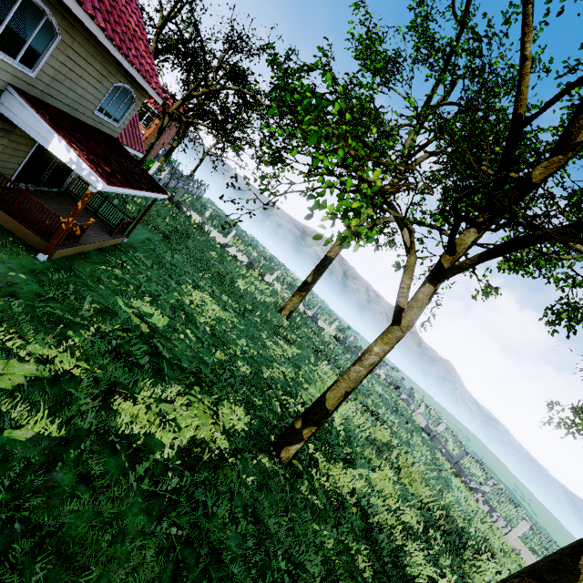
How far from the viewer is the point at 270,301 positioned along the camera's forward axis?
25.1 m

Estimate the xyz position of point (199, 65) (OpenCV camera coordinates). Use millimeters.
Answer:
(-7910, -19366, 24938)

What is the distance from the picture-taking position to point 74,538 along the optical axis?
4.47 m

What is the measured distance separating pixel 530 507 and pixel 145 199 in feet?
233

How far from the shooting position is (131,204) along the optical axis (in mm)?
19125

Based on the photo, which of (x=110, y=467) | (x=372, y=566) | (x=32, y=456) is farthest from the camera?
(x=372, y=566)

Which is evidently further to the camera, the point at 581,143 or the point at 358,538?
the point at 358,538

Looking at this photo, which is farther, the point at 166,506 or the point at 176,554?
the point at 166,506

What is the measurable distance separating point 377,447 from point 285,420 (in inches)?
305

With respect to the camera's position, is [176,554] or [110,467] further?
[110,467]

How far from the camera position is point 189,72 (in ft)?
83.5

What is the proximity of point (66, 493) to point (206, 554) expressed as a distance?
286cm

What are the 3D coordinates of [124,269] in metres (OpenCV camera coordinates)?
(-6.88, -0.92, 12.00)

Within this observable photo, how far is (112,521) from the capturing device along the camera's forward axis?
500 centimetres

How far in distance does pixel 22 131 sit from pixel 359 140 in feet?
33.6

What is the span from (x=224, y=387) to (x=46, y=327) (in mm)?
5659

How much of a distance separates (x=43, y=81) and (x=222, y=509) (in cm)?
1245

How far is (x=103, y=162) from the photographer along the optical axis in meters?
9.51

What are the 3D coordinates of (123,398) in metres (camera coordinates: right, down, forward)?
(-4.11, 2.62, 7.12)

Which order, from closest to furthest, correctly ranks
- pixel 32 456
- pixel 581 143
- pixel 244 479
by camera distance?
1. pixel 32 456
2. pixel 244 479
3. pixel 581 143

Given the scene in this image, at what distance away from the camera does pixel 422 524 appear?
1233 cm

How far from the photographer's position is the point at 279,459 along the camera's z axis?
9.62m

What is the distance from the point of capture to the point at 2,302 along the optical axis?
6793 mm
